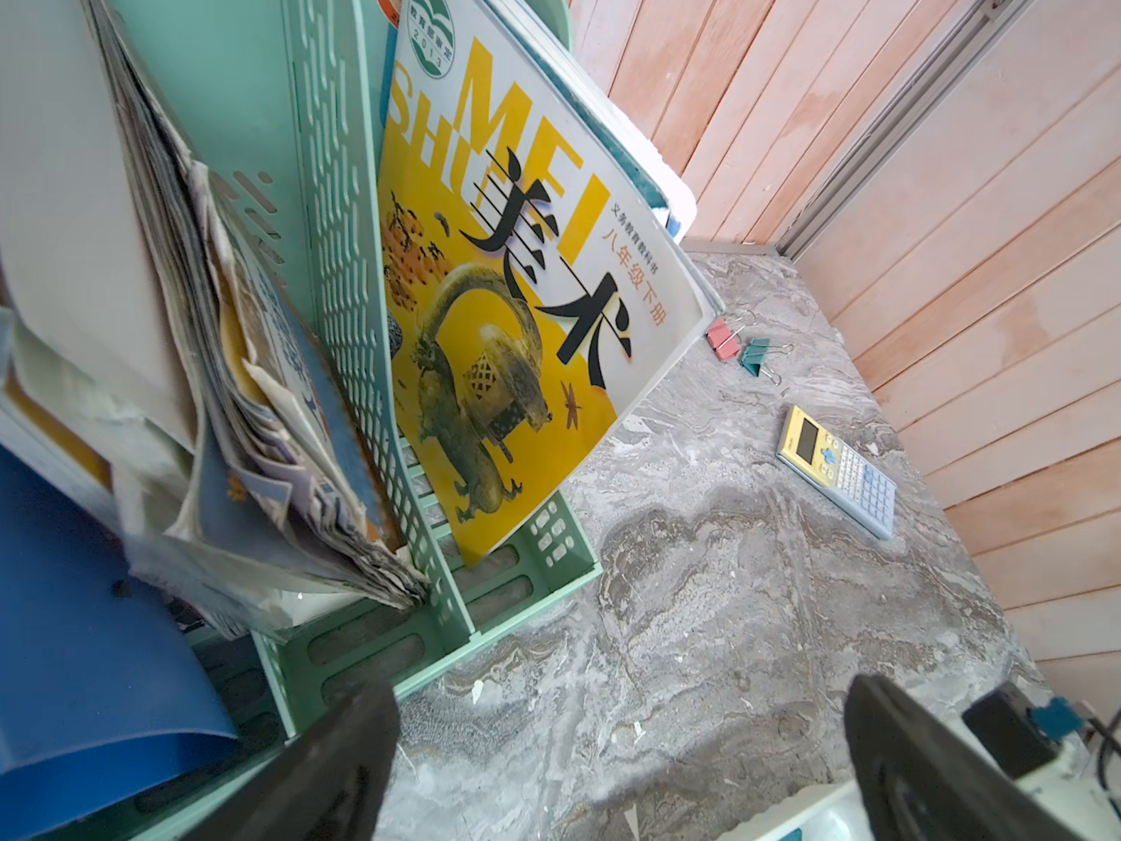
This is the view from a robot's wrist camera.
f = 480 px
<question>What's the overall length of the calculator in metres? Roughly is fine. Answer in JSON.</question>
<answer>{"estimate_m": 0.16}</answer>
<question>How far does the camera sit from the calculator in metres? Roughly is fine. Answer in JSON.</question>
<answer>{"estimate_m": 0.55}</answer>
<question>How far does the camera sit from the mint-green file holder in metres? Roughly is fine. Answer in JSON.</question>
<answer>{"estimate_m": 0.22}</answer>
